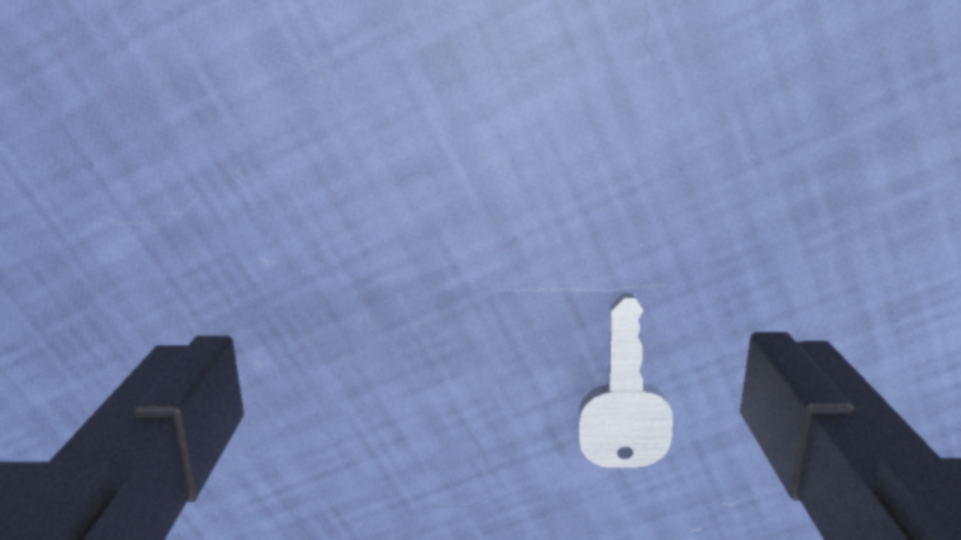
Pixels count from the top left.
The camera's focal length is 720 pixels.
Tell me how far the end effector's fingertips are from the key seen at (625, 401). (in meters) 0.04 m.
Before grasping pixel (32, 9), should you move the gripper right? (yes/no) No.
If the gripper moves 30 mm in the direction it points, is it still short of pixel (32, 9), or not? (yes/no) No.
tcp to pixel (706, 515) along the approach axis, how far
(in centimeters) 2 cm.
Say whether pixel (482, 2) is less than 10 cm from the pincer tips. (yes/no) Yes.
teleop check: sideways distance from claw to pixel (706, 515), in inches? 2 in to the right.
